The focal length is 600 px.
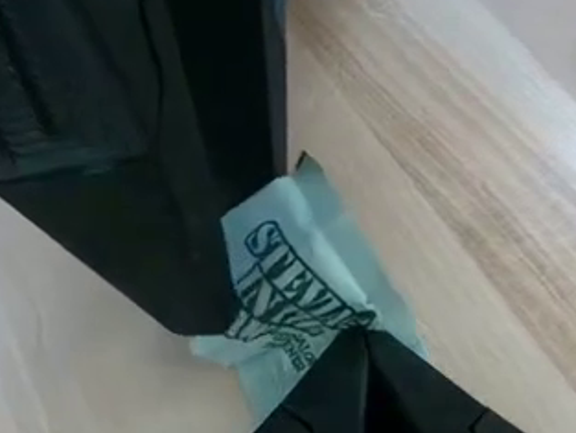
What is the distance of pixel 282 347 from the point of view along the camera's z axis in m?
0.10

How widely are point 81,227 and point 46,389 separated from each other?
0.04 m

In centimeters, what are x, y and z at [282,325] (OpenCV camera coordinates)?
(-0.1, 1.8, 9.8)

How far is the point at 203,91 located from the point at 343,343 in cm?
4.7

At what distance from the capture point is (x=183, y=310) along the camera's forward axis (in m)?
0.09

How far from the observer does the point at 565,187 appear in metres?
0.12

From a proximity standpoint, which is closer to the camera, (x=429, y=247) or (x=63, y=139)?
(x=63, y=139)

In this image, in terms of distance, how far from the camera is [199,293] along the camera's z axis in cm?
8.3

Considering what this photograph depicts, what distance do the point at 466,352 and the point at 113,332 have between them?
64mm

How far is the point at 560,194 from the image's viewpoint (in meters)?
0.12

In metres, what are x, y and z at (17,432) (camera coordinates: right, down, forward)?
(-0.045, 0.036, 0.096)

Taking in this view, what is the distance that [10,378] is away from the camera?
0.10m

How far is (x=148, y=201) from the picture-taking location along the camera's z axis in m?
0.07

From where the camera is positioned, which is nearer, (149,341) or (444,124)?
(149,341)

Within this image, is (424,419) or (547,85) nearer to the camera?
(424,419)

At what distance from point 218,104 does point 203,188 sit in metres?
0.03

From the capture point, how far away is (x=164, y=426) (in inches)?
3.86
